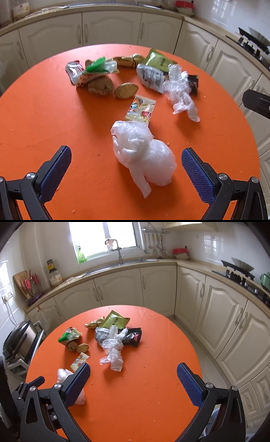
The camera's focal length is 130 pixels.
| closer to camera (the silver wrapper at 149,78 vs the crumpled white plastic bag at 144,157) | The crumpled white plastic bag |
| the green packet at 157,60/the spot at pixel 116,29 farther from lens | The spot at pixel 116,29 |
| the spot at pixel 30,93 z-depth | 27.2 cm |
